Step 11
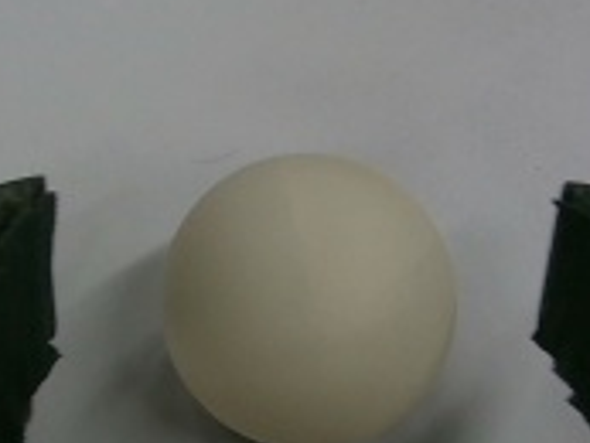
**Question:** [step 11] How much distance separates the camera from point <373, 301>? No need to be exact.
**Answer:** I'd say 9 centimeters.

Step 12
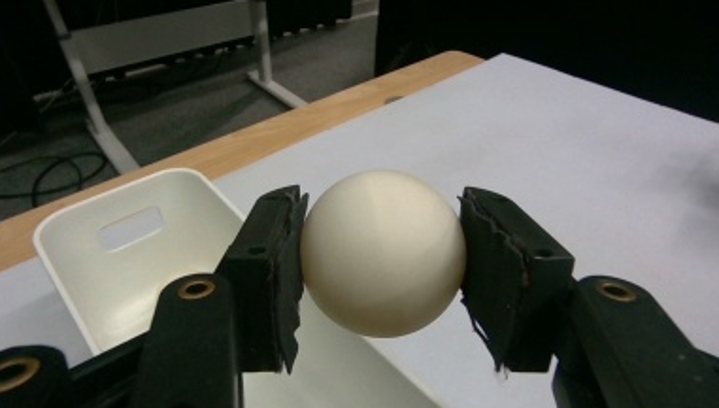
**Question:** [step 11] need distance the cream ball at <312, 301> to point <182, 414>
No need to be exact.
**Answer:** I get 4 centimeters.

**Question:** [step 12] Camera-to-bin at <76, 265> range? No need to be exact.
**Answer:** Depth: 24 centimeters.

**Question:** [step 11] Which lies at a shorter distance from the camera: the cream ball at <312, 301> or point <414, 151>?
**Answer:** The cream ball at <312, 301>, by the look of it.

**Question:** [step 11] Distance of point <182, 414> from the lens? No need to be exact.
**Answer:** 11 centimeters, roughly.

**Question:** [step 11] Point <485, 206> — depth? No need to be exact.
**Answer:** Roughly 14 centimeters.

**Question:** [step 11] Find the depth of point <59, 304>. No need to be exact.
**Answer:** 12 centimeters or so.

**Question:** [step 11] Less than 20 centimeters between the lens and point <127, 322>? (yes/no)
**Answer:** yes

